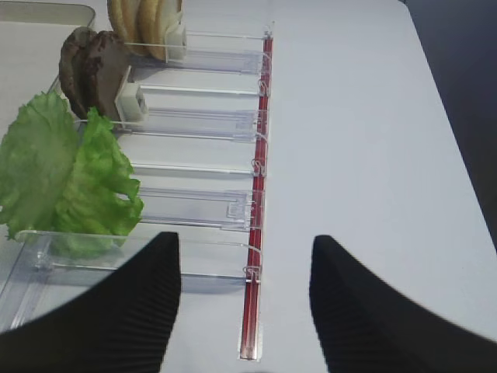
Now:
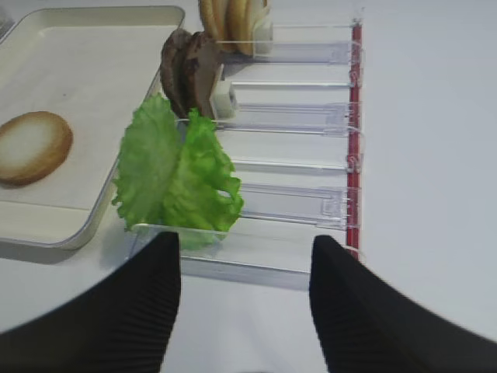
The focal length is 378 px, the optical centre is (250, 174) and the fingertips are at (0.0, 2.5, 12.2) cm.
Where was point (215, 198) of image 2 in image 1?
[113, 201]
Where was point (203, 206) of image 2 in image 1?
[100, 210]
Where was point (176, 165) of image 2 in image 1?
[72, 167]
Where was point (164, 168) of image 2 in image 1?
[57, 170]
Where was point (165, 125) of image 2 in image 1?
[59, 124]
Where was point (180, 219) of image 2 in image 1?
[75, 225]
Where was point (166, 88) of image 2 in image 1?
[65, 87]
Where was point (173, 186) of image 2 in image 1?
[67, 189]
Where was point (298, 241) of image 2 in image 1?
[203, 244]
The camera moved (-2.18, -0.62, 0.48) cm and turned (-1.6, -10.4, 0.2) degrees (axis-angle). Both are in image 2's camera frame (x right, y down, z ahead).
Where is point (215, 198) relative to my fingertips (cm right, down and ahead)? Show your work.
In image 1: (113, 201)
Lens distortion: small
Without the rotation = (113, 201) rotated by (1.6, 10.4, -0.2) degrees = (187, 190)
Shift in x = 187 - 215 = -28 px
Pixels from centre = 187 - 250 = -63 px
Depth = (focal length * move right - pixels from centre * move ahead) / shift = (378 * (-2.18) - (-63) * 0.48) / (-28) = (-824.04 - (-30.24)) / (-28) = -793.8 / (-28) = 28.3 cm
Right of the camera = (x - centre x) * depth / focal length = (215 - 250) * 28.3 / 378 = -2.6 cm
Down from the camera = (y - centre y) * depth / focal length = (198 - 174) * 28.3 / 378 = 1.8 cm
Offset = (right, down, depth) - fingertips = (-2.6, 1.8, 28.3) - (0.0, 2.5, 12.2) = (-2.6, -0.7, 16.1) cm
Between the fingers? no
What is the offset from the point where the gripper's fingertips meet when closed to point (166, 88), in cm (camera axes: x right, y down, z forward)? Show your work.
In image 1: (65, 87)
Lens distortion: small
Without the rotation = (65, 87) rotated by (1.6, 10.4, -0.2) degrees = (143, 83)
Shift in x = 143 - 166 = -23 px
Pixels from centre = 143 - 250 = -107 px
Depth = (focal length * move right - pixels from centre * move ahead) / shift = (378 * (-2.18) - (-107) * 0.48) / (-23) = (-824.04 - (-51.36)) / (-23) = -772.68 / (-23) = 33.6 cm
Right of the camera = (x - centre x) * depth / focal length = (166 - 250) * 33.6 / 378 = -7.5 cm
Down from the camera = (y - centre y) * depth / focal length = (88 - 174) * 33.6 / 378 = -7.6 cm
Offset = (right, down, depth) - fingertips = (-7.5, -7.6, 33.6) - (0.0, 2.5, 12.2) = (-7.5, -10.1, 21.4) cm
Between the fingers? no
